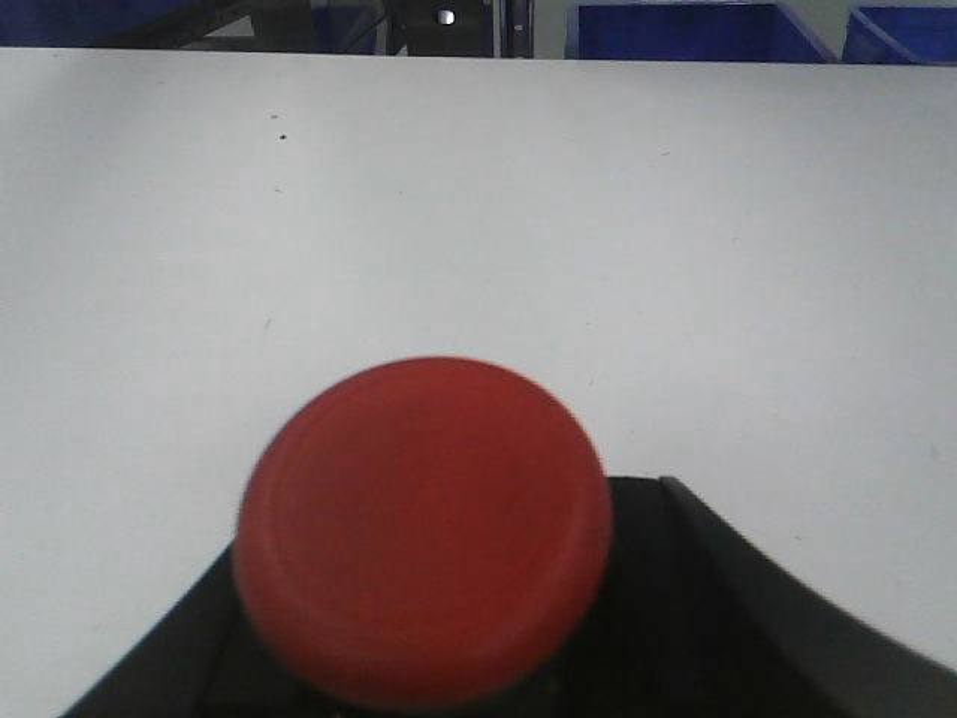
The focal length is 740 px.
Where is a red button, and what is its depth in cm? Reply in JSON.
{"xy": [423, 537], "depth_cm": 7.6}
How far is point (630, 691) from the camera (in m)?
0.078
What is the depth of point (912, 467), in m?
0.158
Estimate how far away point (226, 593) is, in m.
0.085
